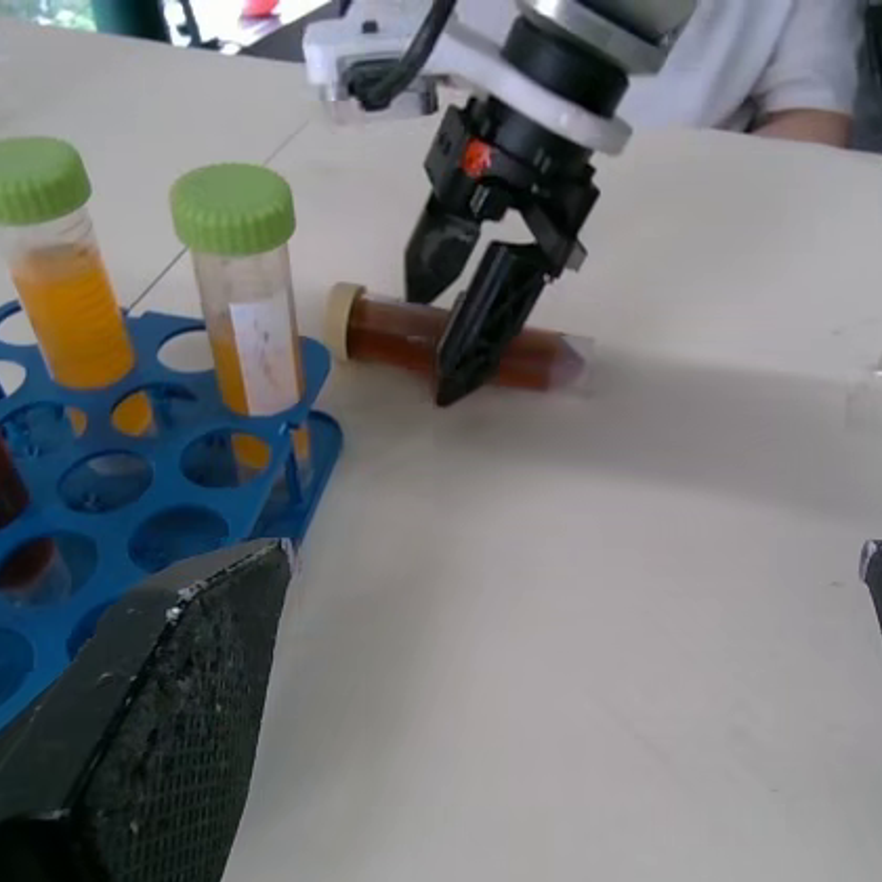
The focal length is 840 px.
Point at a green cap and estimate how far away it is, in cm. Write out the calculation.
Location: (232, 208)
Edge pixels: (173, 210), (292, 210)
Apparent span = 292 - 173 = 119 px
Physical span ≈ 3.3 cm
Distance = focal length · physical span / apparent span = 840 · 3.3 / 119 = 23.3 cm
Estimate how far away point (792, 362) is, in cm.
40.6
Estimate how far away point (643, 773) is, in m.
0.25
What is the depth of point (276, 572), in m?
0.10
